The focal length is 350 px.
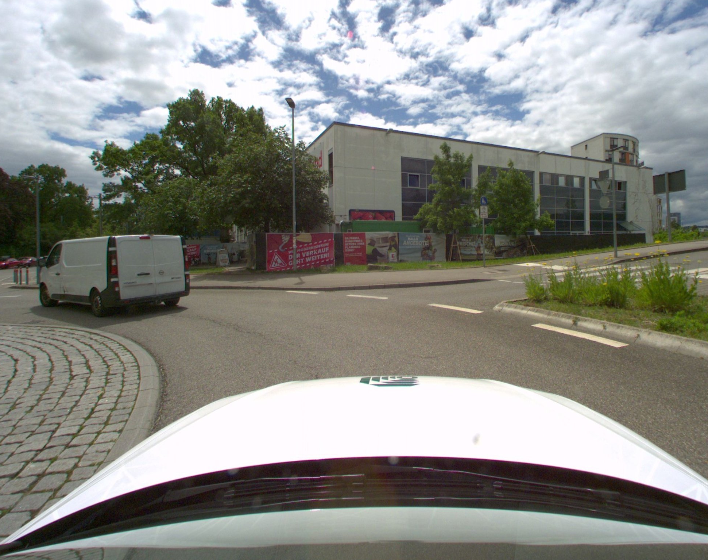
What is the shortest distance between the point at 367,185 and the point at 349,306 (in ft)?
63.7

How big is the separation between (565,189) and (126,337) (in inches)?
1568

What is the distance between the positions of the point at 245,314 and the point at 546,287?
22.1 feet

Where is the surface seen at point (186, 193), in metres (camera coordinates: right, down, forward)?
(-11.12, -5.75, 24.22)

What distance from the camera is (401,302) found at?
9.07 metres

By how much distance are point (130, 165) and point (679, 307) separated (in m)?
42.5

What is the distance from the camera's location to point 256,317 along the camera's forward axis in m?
8.19

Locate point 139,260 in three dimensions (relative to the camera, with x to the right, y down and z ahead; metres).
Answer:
(-4.97, -0.49, 8.71)

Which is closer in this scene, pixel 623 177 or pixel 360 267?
pixel 360 267

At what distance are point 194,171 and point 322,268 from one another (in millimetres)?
24731

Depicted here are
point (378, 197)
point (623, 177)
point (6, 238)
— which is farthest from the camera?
point (6, 238)

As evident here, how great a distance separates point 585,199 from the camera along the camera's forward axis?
118 ft

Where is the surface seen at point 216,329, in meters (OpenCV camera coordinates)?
(-2.62, 0.91, 7.23)

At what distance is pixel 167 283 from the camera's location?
924 cm

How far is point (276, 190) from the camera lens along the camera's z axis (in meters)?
18.6

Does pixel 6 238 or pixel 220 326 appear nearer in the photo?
pixel 220 326

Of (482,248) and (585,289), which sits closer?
(585,289)

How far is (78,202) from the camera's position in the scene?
78.4 m

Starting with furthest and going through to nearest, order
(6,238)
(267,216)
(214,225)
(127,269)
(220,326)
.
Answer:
(6,238) → (214,225) → (267,216) → (127,269) → (220,326)

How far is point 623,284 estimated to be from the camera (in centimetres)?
764

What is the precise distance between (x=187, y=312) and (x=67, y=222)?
285 ft

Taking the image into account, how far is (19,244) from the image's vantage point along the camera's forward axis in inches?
2385

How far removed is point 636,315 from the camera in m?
5.74
